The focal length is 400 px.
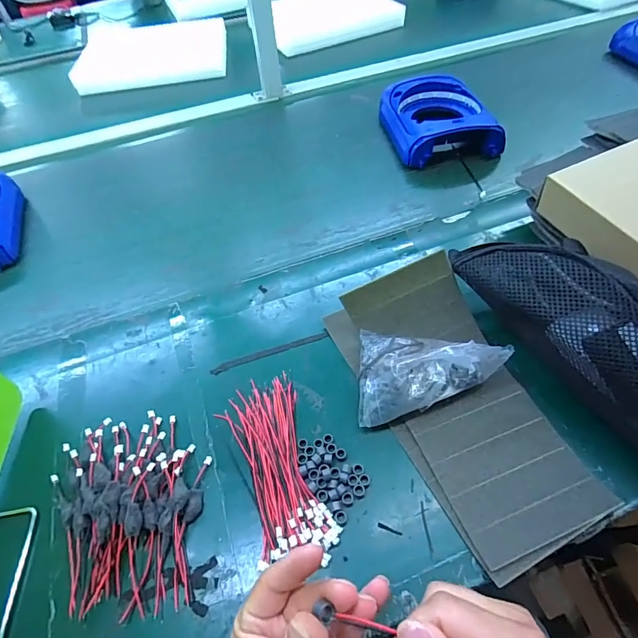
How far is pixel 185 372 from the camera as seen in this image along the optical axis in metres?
0.45

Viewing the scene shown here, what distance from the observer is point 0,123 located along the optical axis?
3.643 ft

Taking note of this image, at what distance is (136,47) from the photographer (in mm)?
964

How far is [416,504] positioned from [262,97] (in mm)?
809

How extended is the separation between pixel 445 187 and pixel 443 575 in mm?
529

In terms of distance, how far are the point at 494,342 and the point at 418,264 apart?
118mm

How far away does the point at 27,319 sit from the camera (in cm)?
51.4

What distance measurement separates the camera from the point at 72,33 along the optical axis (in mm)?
1125

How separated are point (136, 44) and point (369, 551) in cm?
117.7

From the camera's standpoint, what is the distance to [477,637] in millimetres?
191

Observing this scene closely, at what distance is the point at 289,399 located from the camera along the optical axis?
1.355 feet

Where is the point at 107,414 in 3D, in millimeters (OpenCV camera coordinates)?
(-222, 100, 417)

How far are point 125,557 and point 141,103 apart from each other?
38.00 inches

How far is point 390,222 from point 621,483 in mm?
405

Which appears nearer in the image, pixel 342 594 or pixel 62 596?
pixel 342 594

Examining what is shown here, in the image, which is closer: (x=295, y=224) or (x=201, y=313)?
(x=201, y=313)

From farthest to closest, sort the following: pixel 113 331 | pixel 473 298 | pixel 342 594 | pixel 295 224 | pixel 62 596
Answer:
pixel 295 224
pixel 113 331
pixel 473 298
pixel 62 596
pixel 342 594

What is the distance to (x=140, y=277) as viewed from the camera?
55.8cm

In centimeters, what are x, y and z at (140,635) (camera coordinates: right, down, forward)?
(-13.6, 24.1, 30.3)

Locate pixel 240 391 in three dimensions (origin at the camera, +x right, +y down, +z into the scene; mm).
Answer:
(-84, 78, 426)

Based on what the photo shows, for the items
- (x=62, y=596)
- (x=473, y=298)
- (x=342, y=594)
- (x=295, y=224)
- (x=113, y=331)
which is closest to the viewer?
(x=342, y=594)

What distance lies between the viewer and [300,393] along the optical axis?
421 mm
